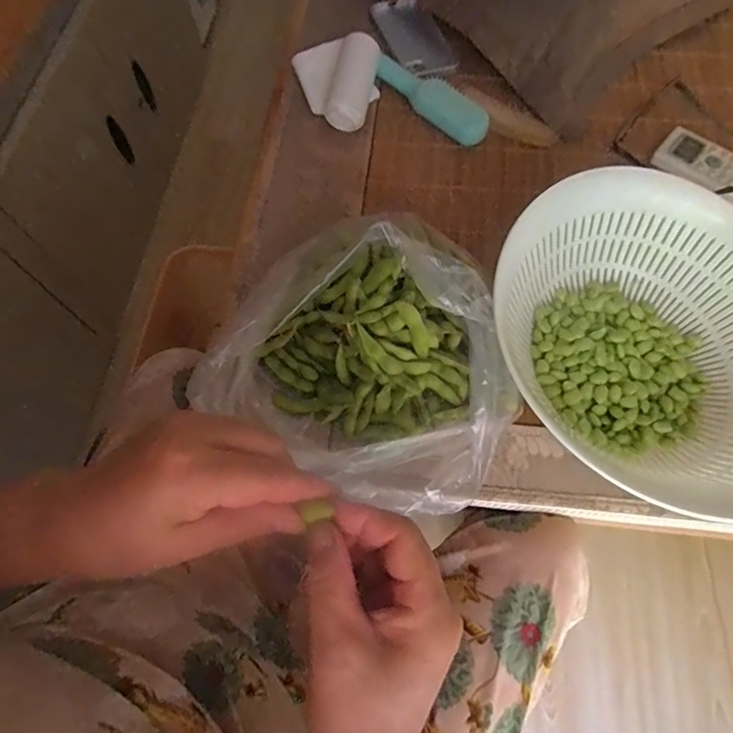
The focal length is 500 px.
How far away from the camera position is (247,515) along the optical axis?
248 mm

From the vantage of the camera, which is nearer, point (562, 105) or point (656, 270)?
point (656, 270)

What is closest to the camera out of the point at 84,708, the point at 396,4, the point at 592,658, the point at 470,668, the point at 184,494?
the point at 184,494

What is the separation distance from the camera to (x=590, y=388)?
0.419 metres

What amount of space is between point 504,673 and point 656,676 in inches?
22.12

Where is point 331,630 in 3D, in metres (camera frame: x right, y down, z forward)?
(-0.016, 0.118, 0.223)

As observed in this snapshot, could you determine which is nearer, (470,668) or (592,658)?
(470,668)

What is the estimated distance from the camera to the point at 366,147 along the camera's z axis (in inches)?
22.84

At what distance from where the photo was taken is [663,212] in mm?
441

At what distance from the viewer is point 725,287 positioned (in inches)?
17.07

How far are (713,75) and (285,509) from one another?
31.09 inches

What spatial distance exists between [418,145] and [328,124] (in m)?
0.109

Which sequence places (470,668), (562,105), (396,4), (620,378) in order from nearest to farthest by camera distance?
(470,668) → (620,378) → (562,105) → (396,4)

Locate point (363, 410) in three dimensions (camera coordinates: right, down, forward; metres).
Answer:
(-0.003, 0.037, 0.426)

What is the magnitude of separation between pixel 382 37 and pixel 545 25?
0.236 metres

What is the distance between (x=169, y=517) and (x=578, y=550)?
356 mm

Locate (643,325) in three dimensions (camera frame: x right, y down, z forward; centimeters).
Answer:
(25.2, -3.7, 45.5)

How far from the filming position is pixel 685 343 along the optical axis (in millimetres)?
455

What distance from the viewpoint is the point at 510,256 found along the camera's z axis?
41.1cm

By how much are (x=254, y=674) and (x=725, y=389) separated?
0.442m

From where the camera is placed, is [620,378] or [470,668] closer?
[470,668]

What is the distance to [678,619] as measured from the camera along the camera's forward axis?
792mm

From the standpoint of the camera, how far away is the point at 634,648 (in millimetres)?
775
